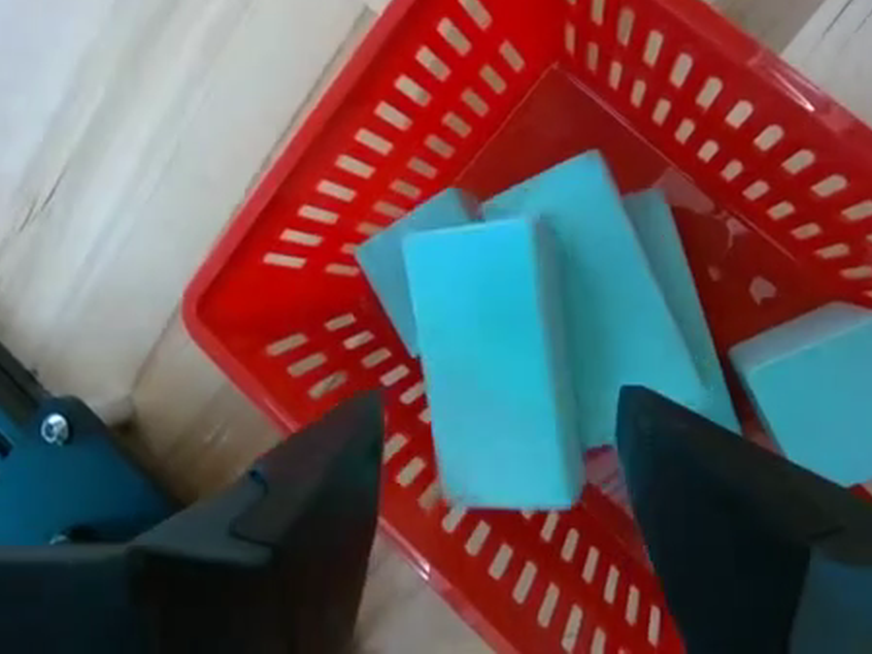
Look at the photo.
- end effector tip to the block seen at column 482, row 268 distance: 2.8 centimetres
